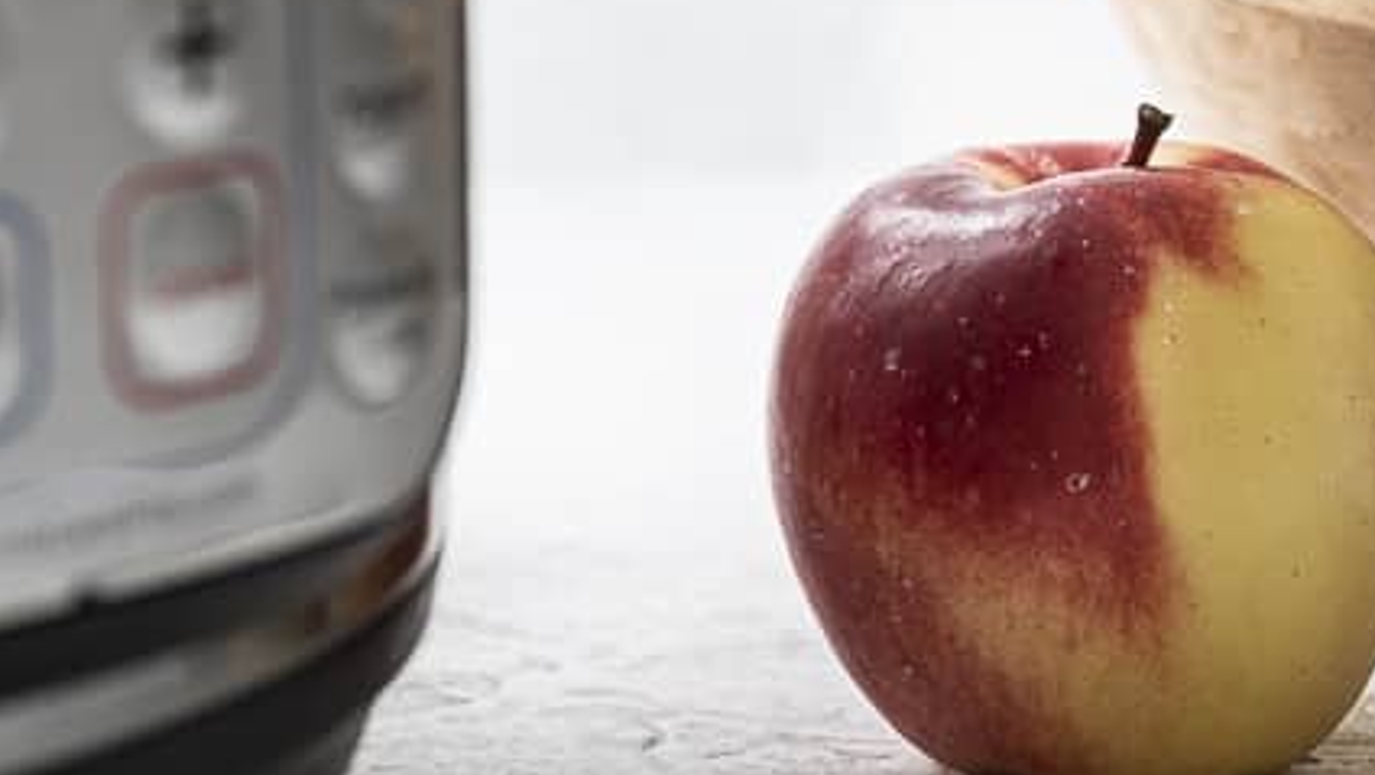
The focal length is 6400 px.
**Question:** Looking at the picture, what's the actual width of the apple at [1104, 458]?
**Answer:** about 0.073 m

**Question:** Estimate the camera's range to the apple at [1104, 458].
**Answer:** about 0.692 m

